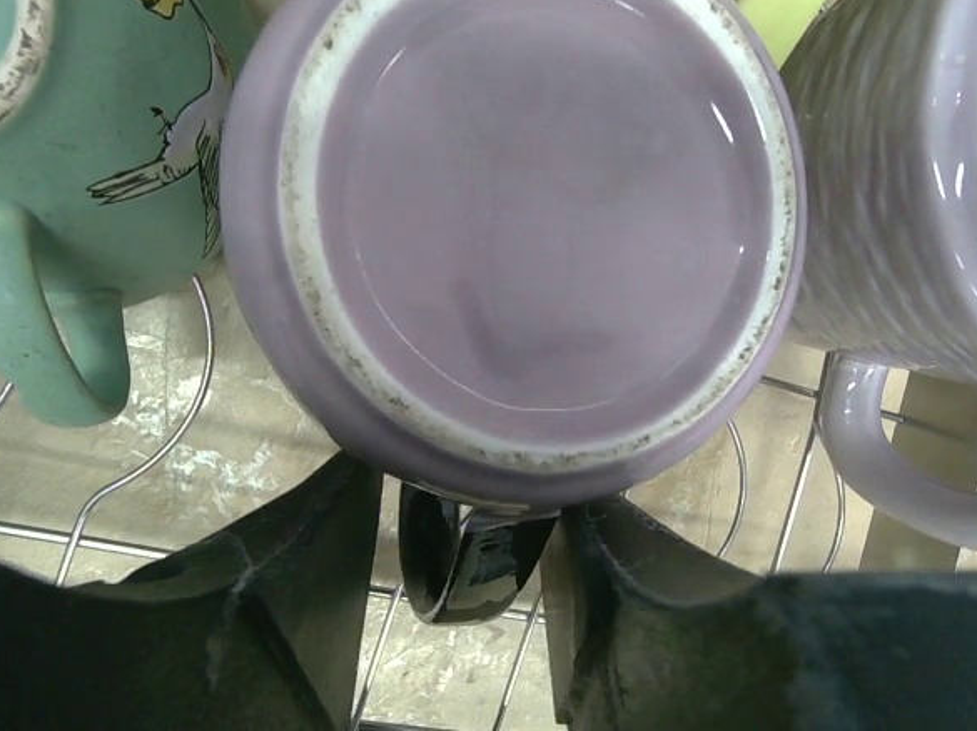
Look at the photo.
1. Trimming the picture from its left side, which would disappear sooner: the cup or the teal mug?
The teal mug.
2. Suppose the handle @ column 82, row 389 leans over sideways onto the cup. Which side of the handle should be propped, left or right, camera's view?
Right.
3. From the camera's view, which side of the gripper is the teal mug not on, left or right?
Right.
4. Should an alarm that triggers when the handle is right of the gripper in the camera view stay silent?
Yes.
